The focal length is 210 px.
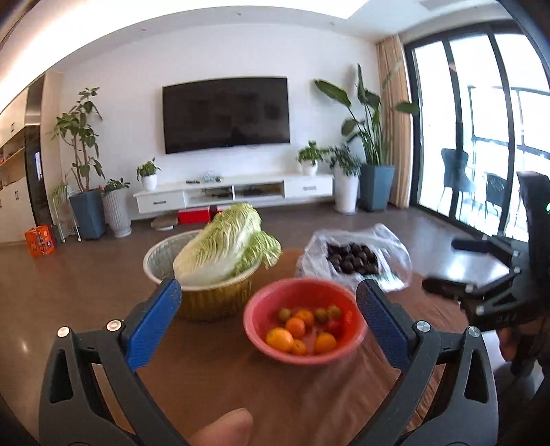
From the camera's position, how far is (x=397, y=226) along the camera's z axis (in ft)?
6.24

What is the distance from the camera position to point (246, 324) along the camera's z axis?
28.7 cm

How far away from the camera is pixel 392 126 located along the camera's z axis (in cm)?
226.0

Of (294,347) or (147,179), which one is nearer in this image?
(294,347)

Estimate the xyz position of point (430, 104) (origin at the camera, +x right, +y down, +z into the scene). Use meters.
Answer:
(2.146, -1.530, 1.870)

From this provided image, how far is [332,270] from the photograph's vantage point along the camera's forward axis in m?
0.41

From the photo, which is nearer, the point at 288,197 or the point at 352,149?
the point at 288,197

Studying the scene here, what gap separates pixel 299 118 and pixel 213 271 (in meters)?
2.24

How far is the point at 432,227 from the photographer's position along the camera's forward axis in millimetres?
1826

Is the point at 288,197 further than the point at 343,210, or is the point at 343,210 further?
the point at 343,210

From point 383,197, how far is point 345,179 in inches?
22.88

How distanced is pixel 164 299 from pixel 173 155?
2302 mm

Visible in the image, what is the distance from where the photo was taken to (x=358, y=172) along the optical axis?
2.08 meters

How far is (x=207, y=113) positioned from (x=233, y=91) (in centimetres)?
36.5

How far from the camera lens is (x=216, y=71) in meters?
1.86

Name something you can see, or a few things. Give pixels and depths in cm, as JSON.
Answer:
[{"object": "napa cabbage", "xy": [223, 247], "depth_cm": 37.2}, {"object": "gold foil basin", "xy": [220, 302], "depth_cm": 34.2}, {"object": "red bowl", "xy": [275, 340], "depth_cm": 25.9}]

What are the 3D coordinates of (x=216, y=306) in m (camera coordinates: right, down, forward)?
(-0.091, 0.151, 0.343)

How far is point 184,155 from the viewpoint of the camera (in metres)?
2.07
